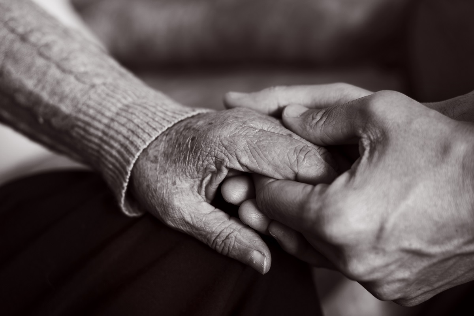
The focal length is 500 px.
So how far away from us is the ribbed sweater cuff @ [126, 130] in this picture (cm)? About 38.0 cm from the camera.
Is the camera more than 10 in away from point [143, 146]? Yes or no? yes
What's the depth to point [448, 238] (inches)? It's about 11.1 in away.
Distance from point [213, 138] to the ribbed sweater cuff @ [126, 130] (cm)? Estimated: 8.0 cm.
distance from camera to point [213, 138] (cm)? 33.9 cm, roughly.
